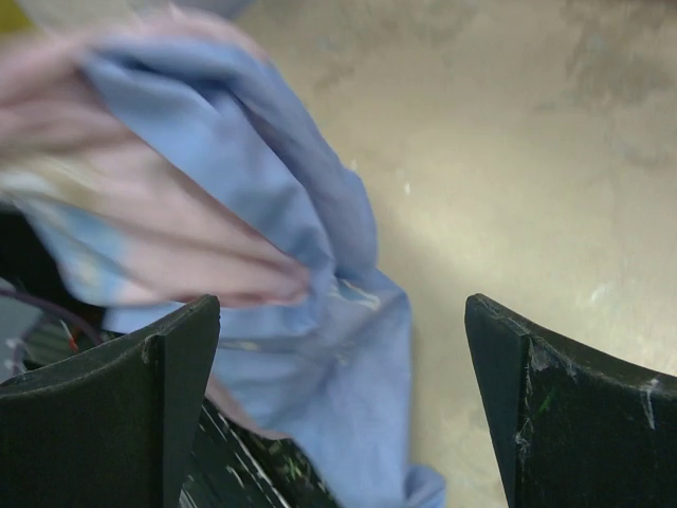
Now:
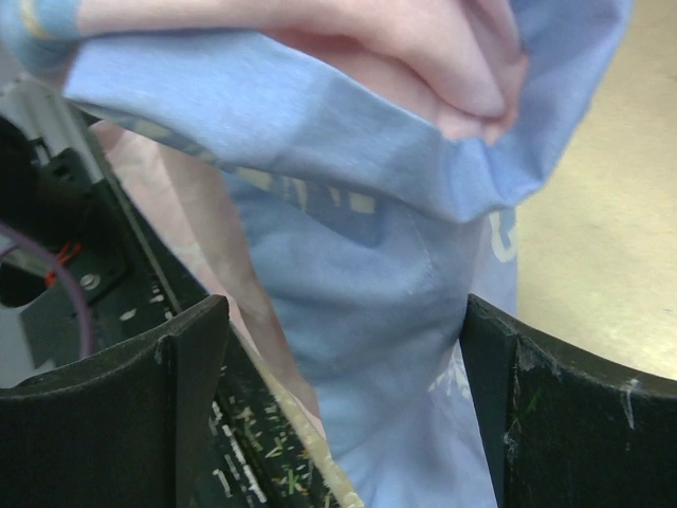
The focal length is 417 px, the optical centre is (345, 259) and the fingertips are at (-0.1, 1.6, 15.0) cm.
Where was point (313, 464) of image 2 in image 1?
[306, 458]
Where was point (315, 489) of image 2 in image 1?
[312, 471]
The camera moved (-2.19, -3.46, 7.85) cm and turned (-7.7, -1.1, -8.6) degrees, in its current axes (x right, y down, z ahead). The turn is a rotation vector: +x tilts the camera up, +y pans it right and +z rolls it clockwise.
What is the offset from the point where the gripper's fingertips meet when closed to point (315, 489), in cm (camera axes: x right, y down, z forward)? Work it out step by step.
Same point in image 1: (312, 471)
Lens distortion: small
With the camera's turn undone = (312, 471) rotated by (7.7, 1.1, 8.6) degrees = (296, 398)
Shift in y = 398 − 489 = -91 px
Pixels from centre = 398 − 259 = 139 px
Depth = (focal length × move down − pixels from centre × move ahead) / shift = (417 × (-3.46) − 139 × 7.85) / (-91) = (-1442.82 − 1091.15) / (-91) = -2533.97 / (-91) = 27.8 cm
Right of the camera ≈ -2.0 cm
Down from the camera ≈ 15.5 cm
From the fingertips = (right, down, depth) − fingertips = (-2.0, 15.5, 27.8) − (-0.1, 1.6, 15.0) = (-1.9, 13.9, 12.8) cm
Would the fingertips close on that exact spot? no
